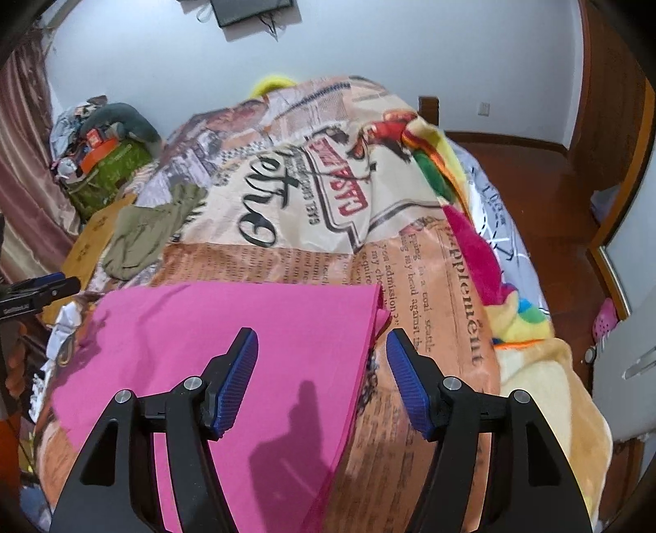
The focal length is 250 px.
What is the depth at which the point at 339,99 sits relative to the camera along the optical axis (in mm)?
456

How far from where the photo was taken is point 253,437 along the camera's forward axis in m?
0.141

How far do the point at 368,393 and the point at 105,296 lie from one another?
36.2 cm

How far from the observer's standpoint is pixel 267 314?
0.715ft

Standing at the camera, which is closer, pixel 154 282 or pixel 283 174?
pixel 154 282

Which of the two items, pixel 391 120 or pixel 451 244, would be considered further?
pixel 391 120

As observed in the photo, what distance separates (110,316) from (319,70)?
4.665 feet

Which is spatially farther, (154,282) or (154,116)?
(154,116)

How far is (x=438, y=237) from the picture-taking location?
23.2 cm

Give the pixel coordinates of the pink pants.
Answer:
[230, 328]

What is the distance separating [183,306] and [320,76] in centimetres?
139.1

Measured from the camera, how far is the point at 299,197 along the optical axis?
0.324 meters

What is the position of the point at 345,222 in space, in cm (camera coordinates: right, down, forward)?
(2.9, -6.0, 30.0)

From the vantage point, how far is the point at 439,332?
0.193 m

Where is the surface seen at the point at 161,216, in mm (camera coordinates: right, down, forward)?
(-333, -118, 445)

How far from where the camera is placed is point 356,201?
31.1cm

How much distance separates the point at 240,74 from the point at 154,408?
1549 mm

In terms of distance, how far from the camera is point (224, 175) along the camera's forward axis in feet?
1.278

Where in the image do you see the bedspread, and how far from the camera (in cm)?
(410, 287), 23.4 cm
